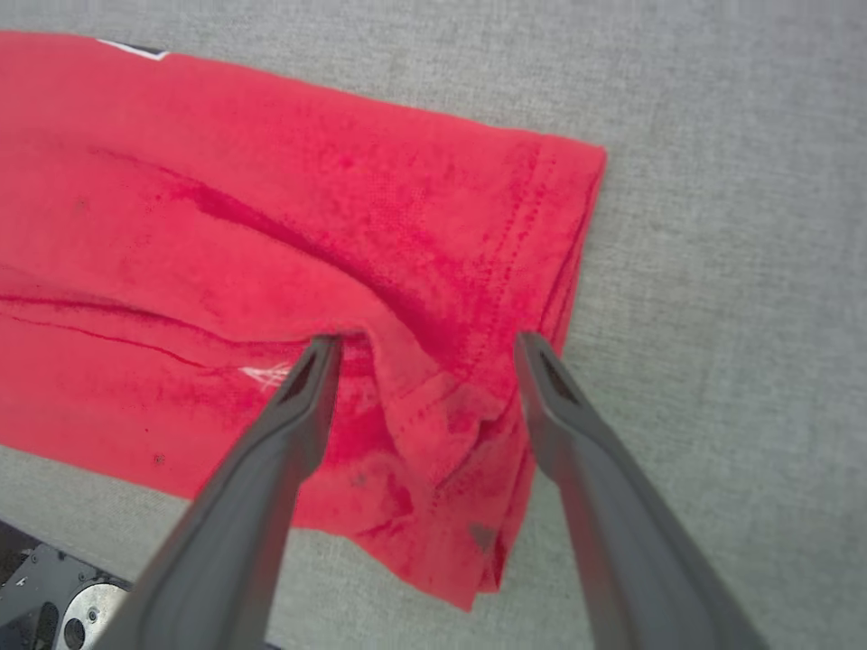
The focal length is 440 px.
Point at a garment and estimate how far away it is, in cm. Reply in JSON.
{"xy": [150, 210], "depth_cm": 14.8}
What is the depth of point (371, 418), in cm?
13.6
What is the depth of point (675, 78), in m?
0.130
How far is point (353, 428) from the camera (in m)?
0.135
